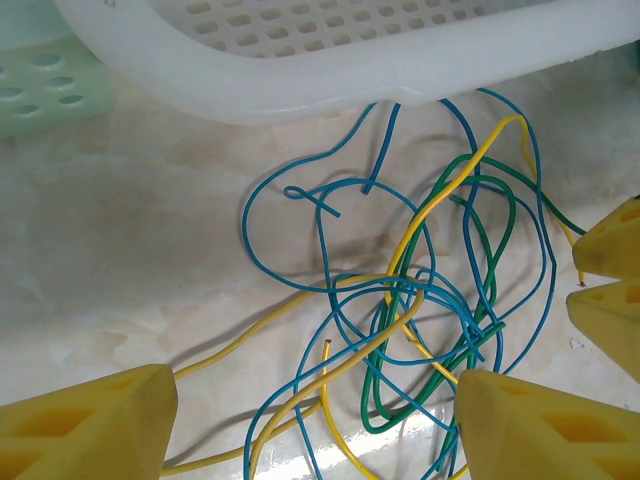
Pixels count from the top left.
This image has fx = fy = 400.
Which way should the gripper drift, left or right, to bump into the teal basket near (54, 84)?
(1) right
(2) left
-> (2)
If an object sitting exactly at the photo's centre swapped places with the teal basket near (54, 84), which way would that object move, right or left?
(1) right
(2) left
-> (2)
